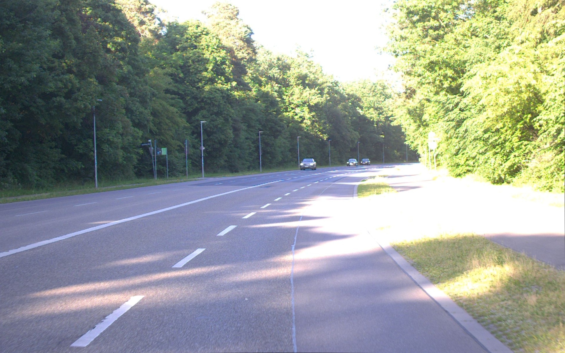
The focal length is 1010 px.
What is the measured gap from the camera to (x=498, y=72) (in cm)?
4057

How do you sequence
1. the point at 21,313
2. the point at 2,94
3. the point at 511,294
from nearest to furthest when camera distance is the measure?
the point at 21,313
the point at 511,294
the point at 2,94

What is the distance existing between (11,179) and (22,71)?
1351 centimetres

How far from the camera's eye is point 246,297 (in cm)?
1113

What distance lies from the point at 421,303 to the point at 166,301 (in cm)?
274

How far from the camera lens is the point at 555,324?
9280 millimetres

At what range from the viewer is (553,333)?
8716 mm

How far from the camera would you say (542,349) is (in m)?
8.12

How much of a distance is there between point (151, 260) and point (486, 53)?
37.6 metres

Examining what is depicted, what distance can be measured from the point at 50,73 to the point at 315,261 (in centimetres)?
3124

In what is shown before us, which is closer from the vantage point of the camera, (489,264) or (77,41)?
(489,264)

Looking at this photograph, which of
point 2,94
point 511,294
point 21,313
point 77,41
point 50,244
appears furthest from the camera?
point 77,41

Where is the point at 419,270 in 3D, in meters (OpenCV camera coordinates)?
(1.95, 1.36, 14.22)

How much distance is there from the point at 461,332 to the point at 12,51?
111 ft

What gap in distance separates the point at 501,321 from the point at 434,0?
155 feet

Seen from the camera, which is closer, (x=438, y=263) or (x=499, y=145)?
(x=438, y=263)

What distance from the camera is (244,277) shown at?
13.0 m

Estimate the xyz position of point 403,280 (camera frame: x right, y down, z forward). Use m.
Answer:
(1.59, 1.38, 13.01)

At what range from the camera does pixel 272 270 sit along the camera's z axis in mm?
13824

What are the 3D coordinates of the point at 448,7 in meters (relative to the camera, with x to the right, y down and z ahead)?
(9.44, -9.27, 56.72)

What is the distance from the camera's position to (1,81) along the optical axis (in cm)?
4069

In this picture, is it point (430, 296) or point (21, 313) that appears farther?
point (430, 296)

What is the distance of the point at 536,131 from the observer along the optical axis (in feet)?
146
